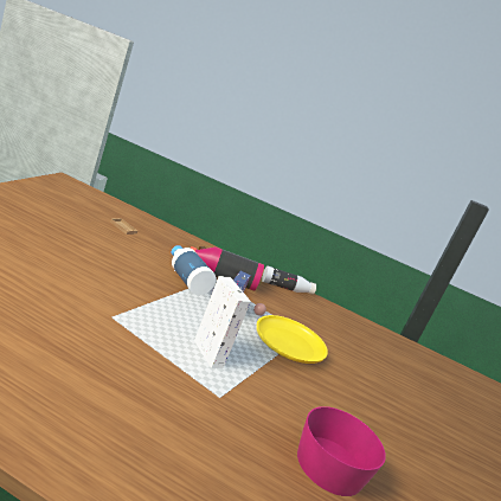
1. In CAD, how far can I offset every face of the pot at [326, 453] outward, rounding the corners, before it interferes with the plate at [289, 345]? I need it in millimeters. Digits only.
192
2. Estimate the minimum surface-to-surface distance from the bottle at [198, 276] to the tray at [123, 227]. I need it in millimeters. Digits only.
150
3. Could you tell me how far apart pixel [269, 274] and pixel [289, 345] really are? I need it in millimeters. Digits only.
281
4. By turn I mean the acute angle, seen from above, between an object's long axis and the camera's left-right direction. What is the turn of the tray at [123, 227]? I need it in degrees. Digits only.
39
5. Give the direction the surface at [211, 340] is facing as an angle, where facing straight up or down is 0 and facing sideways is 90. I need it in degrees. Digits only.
90
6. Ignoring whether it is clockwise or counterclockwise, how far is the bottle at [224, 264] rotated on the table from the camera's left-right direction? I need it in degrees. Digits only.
3
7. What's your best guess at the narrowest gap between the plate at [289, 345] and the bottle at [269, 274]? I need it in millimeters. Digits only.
187
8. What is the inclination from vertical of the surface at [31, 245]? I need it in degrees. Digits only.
90
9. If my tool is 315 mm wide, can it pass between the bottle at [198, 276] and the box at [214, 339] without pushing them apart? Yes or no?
no
